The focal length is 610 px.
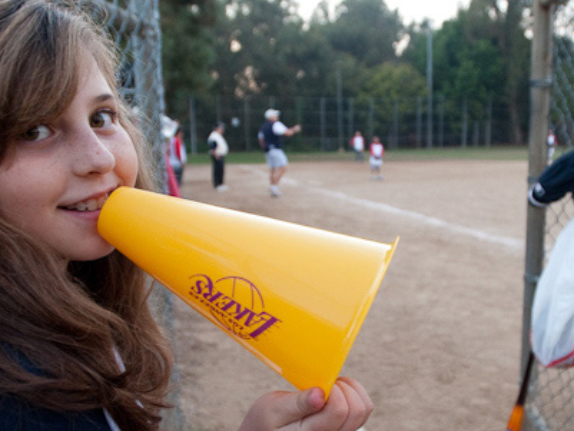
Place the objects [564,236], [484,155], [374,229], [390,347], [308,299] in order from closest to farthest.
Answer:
1. [308,299]
2. [564,236]
3. [390,347]
4. [374,229]
5. [484,155]

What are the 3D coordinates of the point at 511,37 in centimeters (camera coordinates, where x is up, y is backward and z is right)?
(1269, -4376, 1627)

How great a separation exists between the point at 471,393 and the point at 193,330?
102 inches

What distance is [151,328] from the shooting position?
1.30 meters

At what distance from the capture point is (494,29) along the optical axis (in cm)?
4509

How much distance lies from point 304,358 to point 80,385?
0.32 m

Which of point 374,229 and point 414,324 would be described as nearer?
point 414,324

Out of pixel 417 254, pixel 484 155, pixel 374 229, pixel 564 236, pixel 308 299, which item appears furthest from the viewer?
pixel 484 155

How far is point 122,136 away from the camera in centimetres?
116

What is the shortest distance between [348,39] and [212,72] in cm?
1384

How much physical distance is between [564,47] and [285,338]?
2.77 m

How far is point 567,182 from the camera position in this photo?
2484mm

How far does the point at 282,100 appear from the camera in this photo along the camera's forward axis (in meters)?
35.7

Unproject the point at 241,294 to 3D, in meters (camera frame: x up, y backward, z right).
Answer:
(-0.13, -1.02, -0.07)

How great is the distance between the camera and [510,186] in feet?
49.0

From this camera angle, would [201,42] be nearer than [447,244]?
No

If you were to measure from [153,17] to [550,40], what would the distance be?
5.92ft

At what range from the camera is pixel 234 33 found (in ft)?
140

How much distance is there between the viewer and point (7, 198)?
1007 millimetres

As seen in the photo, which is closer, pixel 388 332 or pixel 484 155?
pixel 388 332

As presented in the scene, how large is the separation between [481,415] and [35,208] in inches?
127

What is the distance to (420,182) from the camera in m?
17.0

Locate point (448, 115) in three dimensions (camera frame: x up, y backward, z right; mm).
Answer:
(5892, -36157, 9701)
